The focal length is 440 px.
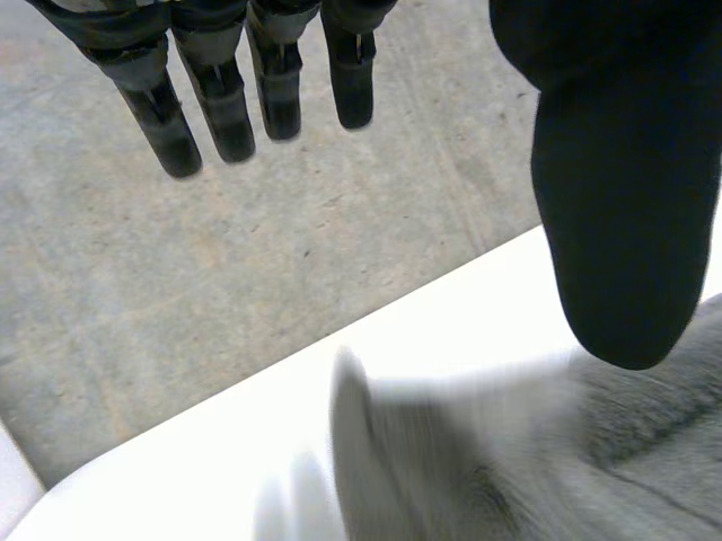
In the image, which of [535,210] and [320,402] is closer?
[320,402]

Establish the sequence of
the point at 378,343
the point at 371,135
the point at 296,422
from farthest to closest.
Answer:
1. the point at 371,135
2. the point at 378,343
3. the point at 296,422

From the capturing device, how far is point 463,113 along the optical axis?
0.561m

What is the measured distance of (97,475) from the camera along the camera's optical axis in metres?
0.428

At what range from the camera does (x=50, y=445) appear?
1.539ft

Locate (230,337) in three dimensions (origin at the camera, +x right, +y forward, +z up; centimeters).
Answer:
(-15.1, 50.8, -7.3)

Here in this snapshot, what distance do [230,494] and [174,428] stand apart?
0.205 metres

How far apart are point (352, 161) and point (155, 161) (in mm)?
220

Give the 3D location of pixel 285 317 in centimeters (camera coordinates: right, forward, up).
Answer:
(-8.9, 52.1, -5.1)

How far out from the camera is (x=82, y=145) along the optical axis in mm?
461

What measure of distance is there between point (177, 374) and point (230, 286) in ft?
0.377

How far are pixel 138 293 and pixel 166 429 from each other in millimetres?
150

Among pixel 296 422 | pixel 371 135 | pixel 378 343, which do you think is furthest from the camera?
pixel 371 135

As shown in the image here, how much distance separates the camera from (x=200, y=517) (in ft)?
0.893

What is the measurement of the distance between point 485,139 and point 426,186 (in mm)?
103

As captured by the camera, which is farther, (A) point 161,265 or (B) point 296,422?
(A) point 161,265

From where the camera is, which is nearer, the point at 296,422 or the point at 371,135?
the point at 296,422

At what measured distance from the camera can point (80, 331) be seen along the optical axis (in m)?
0.471

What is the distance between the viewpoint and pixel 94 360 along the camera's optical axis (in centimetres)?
47.5

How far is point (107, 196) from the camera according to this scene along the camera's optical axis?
47.0 cm

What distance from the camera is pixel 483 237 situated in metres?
0.577

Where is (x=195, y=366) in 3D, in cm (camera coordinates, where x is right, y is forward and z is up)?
(-18.8, 50.0, -10.5)

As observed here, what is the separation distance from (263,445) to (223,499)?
0.052m
